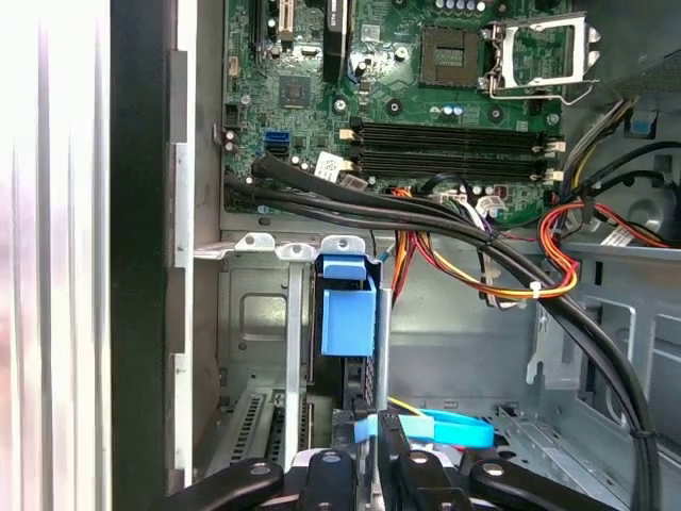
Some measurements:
How far off is the surface at [640, 347] from the disk at [348, 319]? Round it. Tell me briefly. My estimate is 17 cm.
Compare the surface at [251, 39] with the disk at [348, 319]: which one is closer to the camera? Tell me briefly. The disk at [348, 319], it seems.
Which lies at a shorter distance from the camera: the surface at [371, 97] or the surface at [123, 401]? Tell me briefly. The surface at [123, 401], by the look of it.
Is the surface at [640, 347] out past 10 cm from the camera? Write 1 for yes and 0 for no. 1
Check whether the surface at [22, 121] lies at a greater depth than the surface at [654, 70]. Write 1 for yes and 0 for no. 1
Find the depth of the surface at [252, 133]. Round it. Tell me briefly. It's roughly 30 cm from the lens.
How far is the surface at [123, 401] from the surface at [654, 70]? Round it. Tell me briefly. They're about 32 cm apart.
